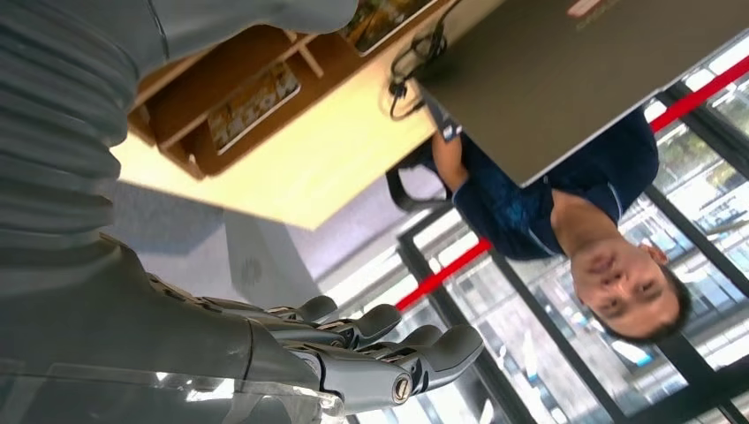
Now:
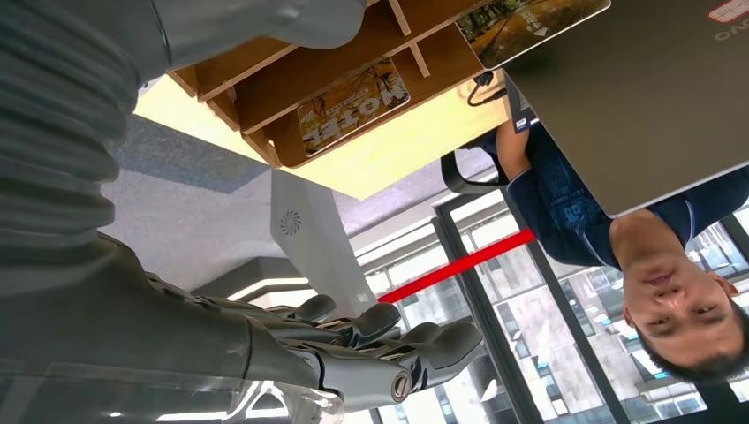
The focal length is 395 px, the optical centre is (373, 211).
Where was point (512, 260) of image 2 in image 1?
[484, 277]
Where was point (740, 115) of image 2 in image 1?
[606, 83]
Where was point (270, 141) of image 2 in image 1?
[191, 156]
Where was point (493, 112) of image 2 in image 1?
[419, 125]
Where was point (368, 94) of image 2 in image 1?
[266, 92]
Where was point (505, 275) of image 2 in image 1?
[479, 293]
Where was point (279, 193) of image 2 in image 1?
[235, 243]
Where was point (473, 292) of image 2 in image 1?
[452, 317]
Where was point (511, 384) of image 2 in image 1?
[506, 401]
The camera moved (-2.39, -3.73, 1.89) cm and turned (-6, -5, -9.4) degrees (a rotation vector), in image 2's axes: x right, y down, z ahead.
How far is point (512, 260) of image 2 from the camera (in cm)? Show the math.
Match in image 1: (484, 277)
Lens distortion: small
Without the rotation = (484, 277) rotated by (6, 5, 9.4) degrees = (511, 257)
Parallax in y = 257 - 260 = -3 px, too small to triangulate
Estimated depth ≈ 354.9 cm
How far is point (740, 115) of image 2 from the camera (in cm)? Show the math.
Match in image 1: (606, 83)
Lens distortion: small
Without the rotation = (606, 83) rotated by (6, 5, 9.4) degrees = (689, 74)
Parallax in x = 689 - 740 = -51 px
Pixels from centre = 689 - 373 = 316 px
Depth = (focal length · move right - pixels from centre · move ahead) / parallax = (395 · (-2.39) - 316 · 1.89) / (-51) = (-944.05 - 597.24) / (-51) = -1541.29 / (-51) = 30.2 cm
